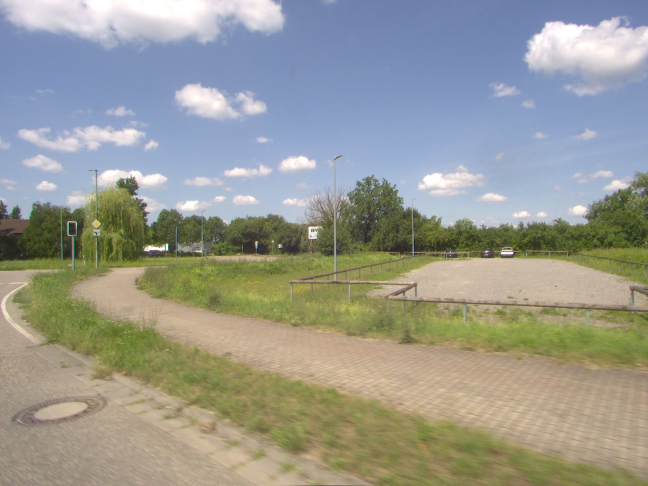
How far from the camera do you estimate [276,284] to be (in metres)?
25.9

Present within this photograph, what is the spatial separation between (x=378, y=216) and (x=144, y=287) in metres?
64.0

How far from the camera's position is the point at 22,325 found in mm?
8450

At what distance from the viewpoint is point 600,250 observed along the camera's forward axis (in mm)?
51157

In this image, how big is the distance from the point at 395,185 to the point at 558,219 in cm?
2876

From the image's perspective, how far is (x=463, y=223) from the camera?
69.6m

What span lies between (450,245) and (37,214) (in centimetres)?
6720

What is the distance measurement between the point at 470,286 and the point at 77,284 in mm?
20149

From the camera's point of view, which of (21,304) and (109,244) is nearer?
(21,304)

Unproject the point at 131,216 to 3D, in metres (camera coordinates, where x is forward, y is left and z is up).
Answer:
(50.51, 24.30, 3.26)

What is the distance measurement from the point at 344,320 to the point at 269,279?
22.5 meters

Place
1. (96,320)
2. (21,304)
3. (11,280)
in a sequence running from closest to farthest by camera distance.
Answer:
(96,320), (21,304), (11,280)

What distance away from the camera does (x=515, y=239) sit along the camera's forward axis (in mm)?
64543

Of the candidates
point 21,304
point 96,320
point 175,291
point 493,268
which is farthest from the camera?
point 493,268

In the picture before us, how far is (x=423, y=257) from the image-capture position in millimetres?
57626

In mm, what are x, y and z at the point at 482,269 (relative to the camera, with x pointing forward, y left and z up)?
(36839, -14785, -2390)

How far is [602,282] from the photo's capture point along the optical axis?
2425 cm

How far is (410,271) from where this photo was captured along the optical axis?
37.3 m

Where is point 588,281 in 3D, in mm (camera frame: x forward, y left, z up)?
(24634, -16512, -2314)

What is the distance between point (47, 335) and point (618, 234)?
71.6 meters

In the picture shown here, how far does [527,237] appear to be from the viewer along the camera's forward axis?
63806mm

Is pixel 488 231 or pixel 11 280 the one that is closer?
pixel 11 280

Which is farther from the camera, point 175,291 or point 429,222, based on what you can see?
point 429,222
